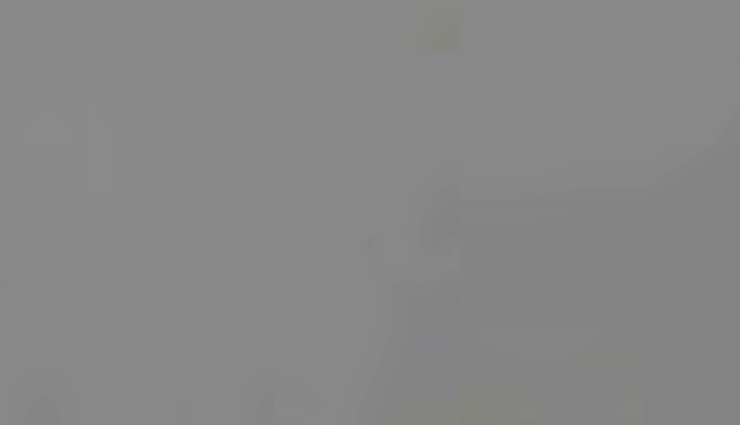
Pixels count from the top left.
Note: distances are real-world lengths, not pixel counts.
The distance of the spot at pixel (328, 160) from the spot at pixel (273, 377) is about 15.1 centimetres.
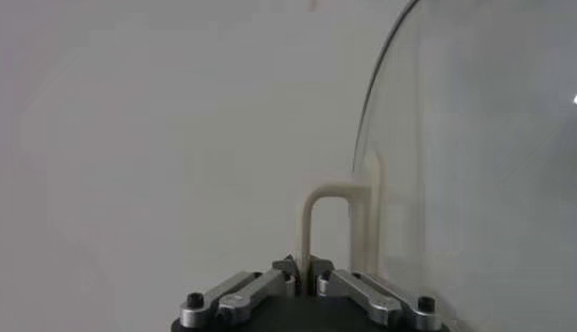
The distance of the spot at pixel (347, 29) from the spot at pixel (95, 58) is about 40.9 centimetres.
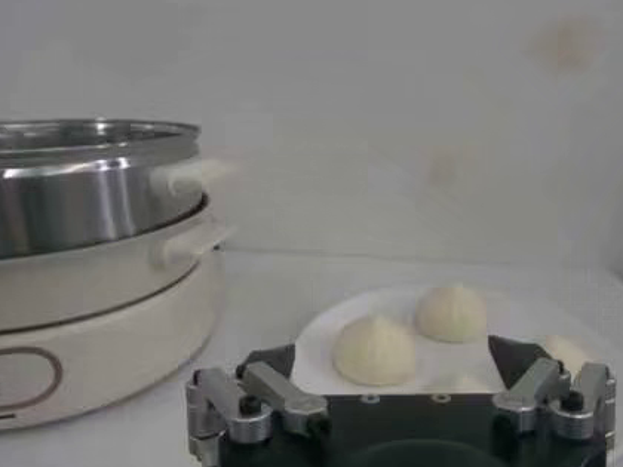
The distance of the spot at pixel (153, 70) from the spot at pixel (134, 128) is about 21.3 centimetres.
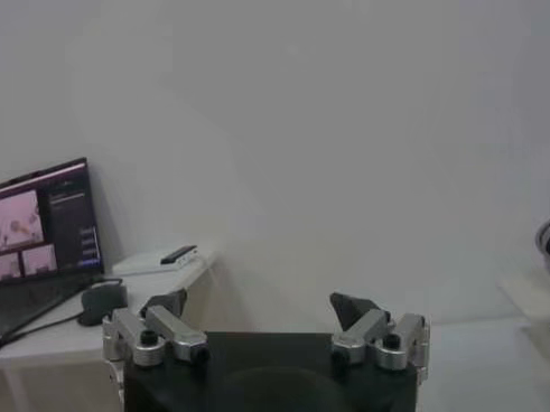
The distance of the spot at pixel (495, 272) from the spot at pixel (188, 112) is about 60.3 centimetres.
